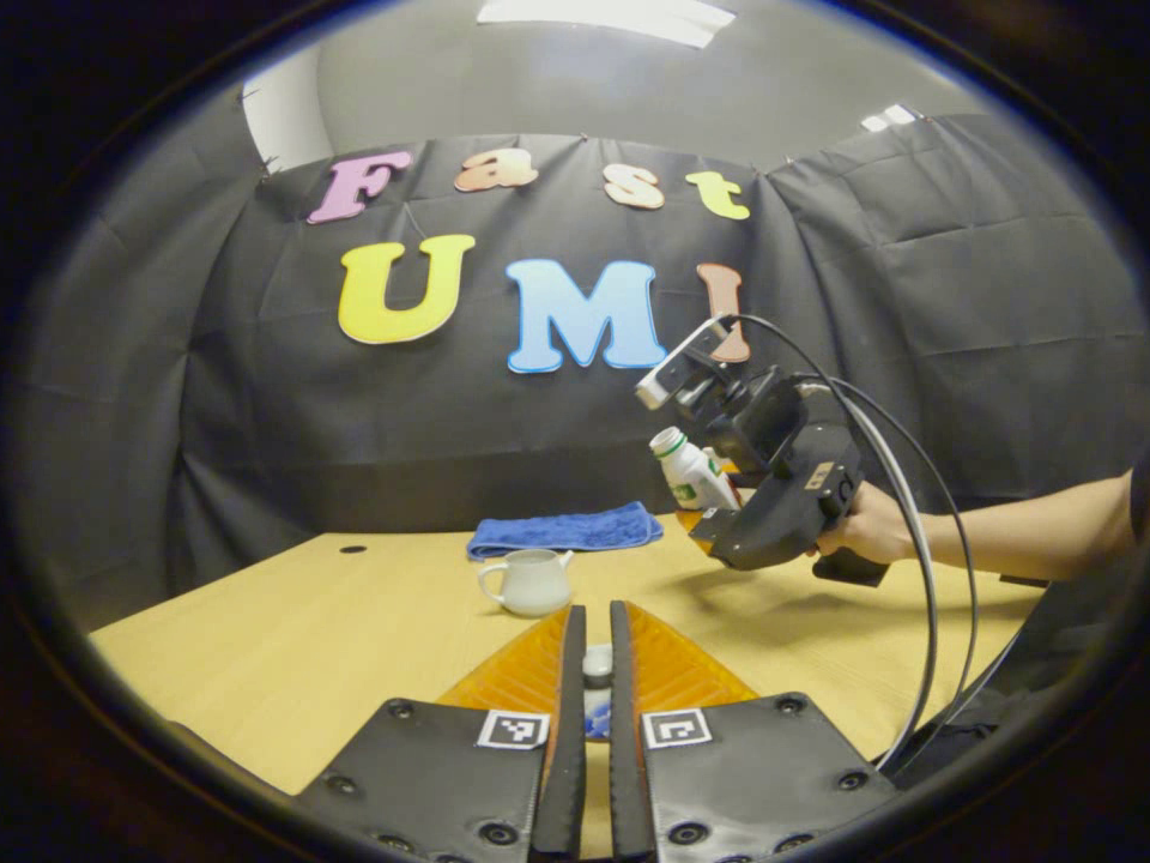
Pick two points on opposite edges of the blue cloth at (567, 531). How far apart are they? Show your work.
True size ≈ 36.3 cm
Edge pixels: (468, 543), (657, 522)
Size in pixels = √((657 − 468)² + (543 − 522)²) = 190 px
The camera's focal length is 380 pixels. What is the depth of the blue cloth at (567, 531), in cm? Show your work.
Depth = focal length × true size ÷ size in pixels = 380 × 36.3 ÷ 190 = 72.6 cm
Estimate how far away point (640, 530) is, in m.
0.712
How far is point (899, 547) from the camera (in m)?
0.220
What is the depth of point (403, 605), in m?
0.418
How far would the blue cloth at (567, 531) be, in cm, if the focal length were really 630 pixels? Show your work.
Depth = focal length × true size ÷ size in pixels = 630 × 36.3 ÷ 190 = 120.4 cm
